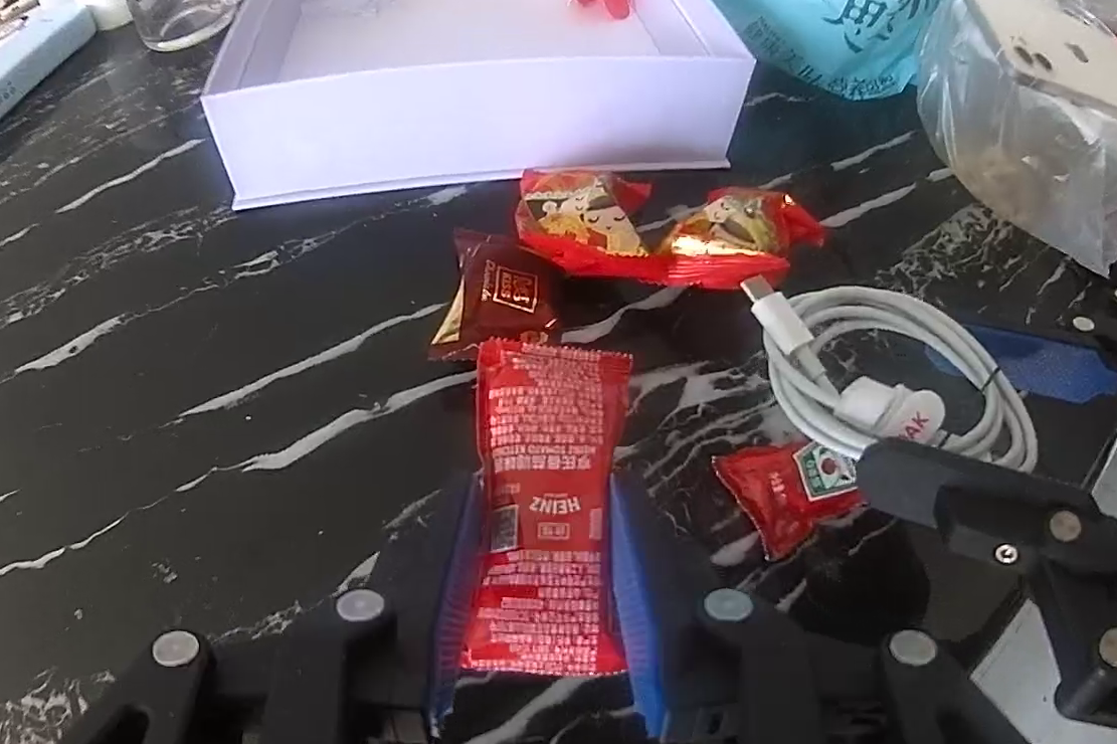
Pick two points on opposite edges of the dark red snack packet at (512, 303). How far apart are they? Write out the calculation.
Real size ≈ 3.5 cm
Endpoints: (455, 295), (556, 310)
Apparent size = √((556 − 455)² + (310 − 295)²) = 102 px
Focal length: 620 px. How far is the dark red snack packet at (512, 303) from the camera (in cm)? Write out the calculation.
Distance from the camera = focal length × real size ÷ apparent size = 620 × 3.5 ÷ 102 = 21.3 cm
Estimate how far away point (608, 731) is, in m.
0.143
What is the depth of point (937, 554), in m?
0.174
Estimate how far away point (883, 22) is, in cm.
26.4
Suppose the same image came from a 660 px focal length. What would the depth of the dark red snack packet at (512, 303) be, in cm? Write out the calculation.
Distance from the camera = focal length × real size ÷ apparent size = 660 × 3.5 ÷ 102 = 22.6 cm
